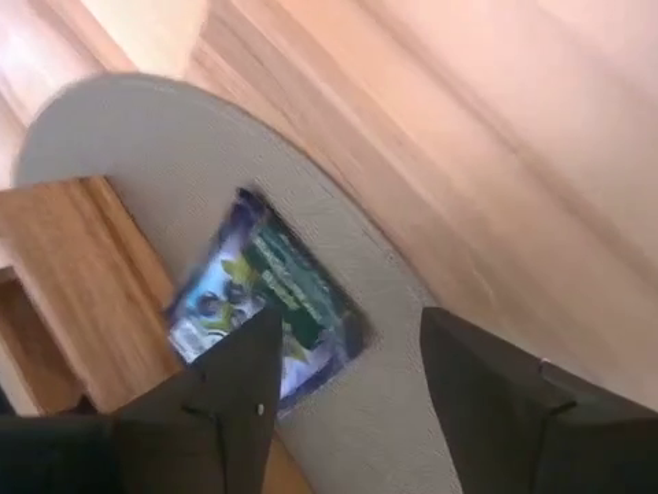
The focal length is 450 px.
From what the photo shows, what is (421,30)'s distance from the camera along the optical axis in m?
0.102

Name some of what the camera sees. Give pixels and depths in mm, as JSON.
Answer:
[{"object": "wooden tray", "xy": [58, 261], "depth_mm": 168}, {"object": "dark blue-and-green tea packet", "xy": [270, 297], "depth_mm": 146}]

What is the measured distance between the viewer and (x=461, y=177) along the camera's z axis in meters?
0.107

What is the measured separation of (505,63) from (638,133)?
1.14 inches

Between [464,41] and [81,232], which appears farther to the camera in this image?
[81,232]

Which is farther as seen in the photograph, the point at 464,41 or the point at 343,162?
the point at 343,162

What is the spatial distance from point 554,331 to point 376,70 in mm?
75

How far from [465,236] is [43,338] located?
8.08 inches

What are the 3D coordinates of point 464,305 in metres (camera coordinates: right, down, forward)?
(0.035, 0.015, 0.115)

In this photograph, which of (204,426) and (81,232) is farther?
(81,232)

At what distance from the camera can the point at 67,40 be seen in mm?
190

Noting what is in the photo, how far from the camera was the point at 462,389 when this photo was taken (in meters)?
0.085

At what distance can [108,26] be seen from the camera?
0.170 metres

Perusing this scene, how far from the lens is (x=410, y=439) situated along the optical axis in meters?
0.138

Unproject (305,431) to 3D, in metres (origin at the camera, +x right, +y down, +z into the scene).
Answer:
(-0.009, 0.070, 0.167)

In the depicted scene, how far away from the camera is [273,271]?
14.5 centimetres

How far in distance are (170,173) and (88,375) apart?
7.9 cm

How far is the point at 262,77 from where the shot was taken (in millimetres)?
133
